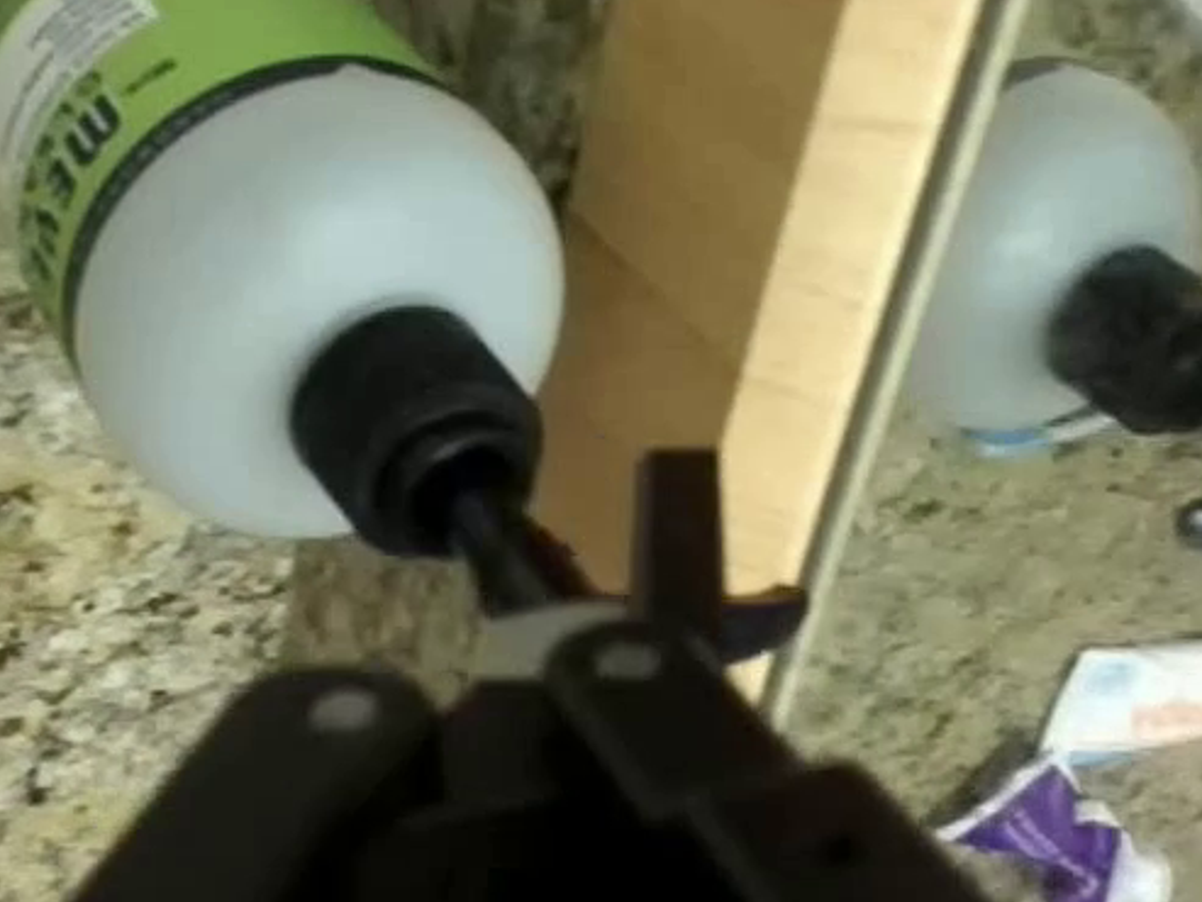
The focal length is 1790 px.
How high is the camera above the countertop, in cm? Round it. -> 30
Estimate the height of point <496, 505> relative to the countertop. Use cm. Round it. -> 16
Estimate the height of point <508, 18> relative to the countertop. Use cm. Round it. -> 5
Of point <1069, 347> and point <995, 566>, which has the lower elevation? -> point <995, 566>
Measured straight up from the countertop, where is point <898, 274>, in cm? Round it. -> 14
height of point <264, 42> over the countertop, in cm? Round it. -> 9
